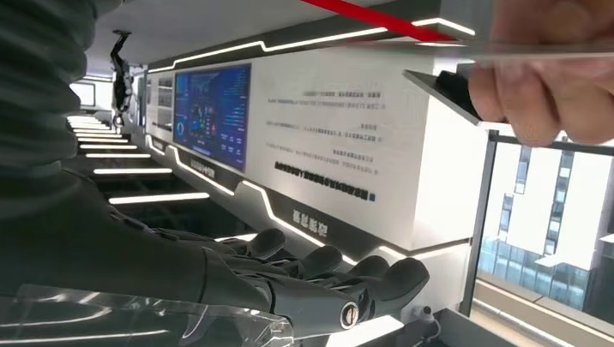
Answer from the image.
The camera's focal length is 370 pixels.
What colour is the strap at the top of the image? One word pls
Red
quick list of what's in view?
A dark robotic hand, part of a person's hand, a red strap, a wall display with a screen and printed text, strip lights, and a window with buildings outside.
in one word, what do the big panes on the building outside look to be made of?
Glass
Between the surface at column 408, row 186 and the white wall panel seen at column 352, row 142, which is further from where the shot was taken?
the white wall panel seen at column 352, row 142
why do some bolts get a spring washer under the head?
It is meant to keep tension on the bolt so it's less likely to work loose under vibration.
